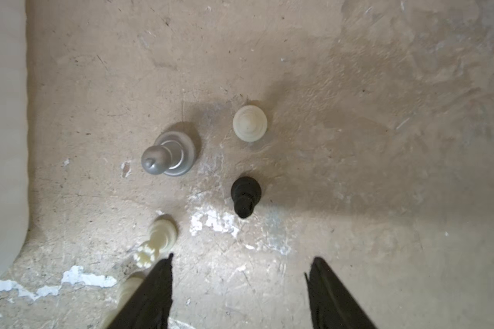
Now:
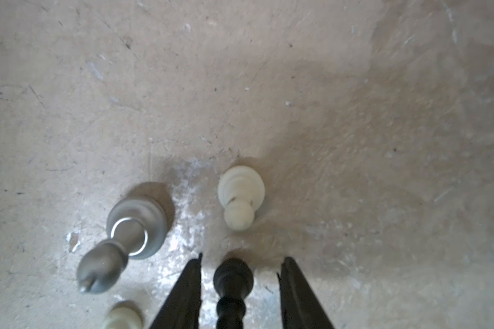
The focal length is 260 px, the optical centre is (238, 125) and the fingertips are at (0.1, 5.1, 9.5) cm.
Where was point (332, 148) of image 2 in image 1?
[316, 91]
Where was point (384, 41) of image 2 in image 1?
[350, 12]
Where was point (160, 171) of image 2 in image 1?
[190, 113]
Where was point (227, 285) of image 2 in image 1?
[242, 188]
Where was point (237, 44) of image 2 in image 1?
[244, 19]
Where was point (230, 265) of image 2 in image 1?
[243, 179]
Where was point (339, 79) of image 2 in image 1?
[319, 40]
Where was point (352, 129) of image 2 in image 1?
[331, 76]
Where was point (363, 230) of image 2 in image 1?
[343, 153]
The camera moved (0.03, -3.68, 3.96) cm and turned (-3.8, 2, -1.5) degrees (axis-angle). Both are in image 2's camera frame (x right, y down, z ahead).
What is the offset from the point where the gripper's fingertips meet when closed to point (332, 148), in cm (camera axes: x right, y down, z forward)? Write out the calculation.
Same point in image 1: (316, 91)
Lens distortion: small
With the camera's turn undone = (316, 91) rotated by (3.8, -2, 1.5) degrees = (308, 76)
Disparity in y = 76 - 148 = -72 px
Pixels from centre = 76 - 125 = -49 px
Depth = (focal length · move down - pixels from centre · move ahead) / disparity = (260 · (-3.68) - (-49) · 3.96) / (-72) = (-956.8 - (-194.04)) / (-72) = -762.76 / (-72) = 10.6 cm
Right of the camera = (x - centre x) · depth / focal length = (332 - 238) · 10.6 / 260 = 3.8 cm
Down from the camera = (y - centre y) · depth / focal length = (148 - 125) · 10.6 / 260 = 0.9 cm
Offset = (right, down, depth) - fingertips = (3.8, 0.9, 10.6) - (0.1, 5.1, 9.5) = (3.7, -4.2, 1.1) cm
Would closing now pinch that exact spot? no
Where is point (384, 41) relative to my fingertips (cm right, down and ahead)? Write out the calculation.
Same point in image 1: (350, 12)
Lens distortion: small, but non-square pixels can throw off triangulation
Depth ≈ 10.9 cm
Right of the camera ≈ 6.1 cm
Down from the camera ≈ -3.3 cm
Offset = (right, down, depth) - fingertips = (6.1, -3.3, 10.9) - (0.1, 5.1, 9.5) = (6.0, -8.4, 1.4) cm
Would closing now pinch that exact spot? no
